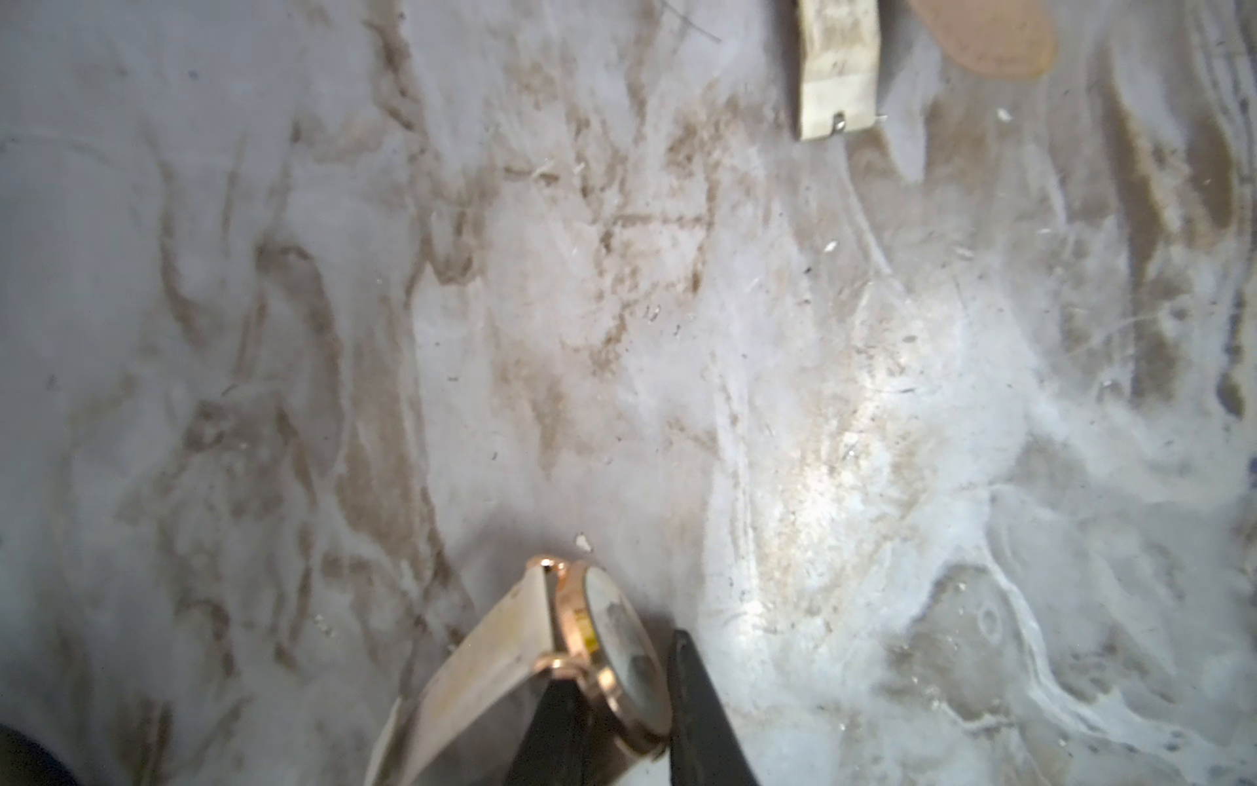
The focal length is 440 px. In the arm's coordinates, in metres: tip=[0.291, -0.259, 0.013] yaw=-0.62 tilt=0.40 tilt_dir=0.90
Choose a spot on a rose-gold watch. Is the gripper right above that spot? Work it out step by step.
Rose-gold watch: at (612, 653)
Where the gripper would land: (621, 658)
Error right in the picture ≈ -0.002 m
Error up in the picture ≈ 0.013 m
Picture right, in the arm's axes = (cos(yaw), sin(yaw)) = (cos(-0.62), sin(-0.62)) = (0.814, -0.581)
Picture up, in the arm's axes = (-sin(yaw), cos(yaw)) = (0.581, 0.814)
Move = error right × picture right + error up × picture up = -0.002 × (0.814, -0.581) + 0.013 × (0.581, 0.814) = (0.006, 0.012) m
New position = tip + move = (0.291, -0.259) + (0.006, 0.012) = (0.297, -0.247) m
Length of the move = √(0.006² + 0.012²) = 0.013 m
Lined up (within 0.02 m)? 0.013 < 0.02, so yes
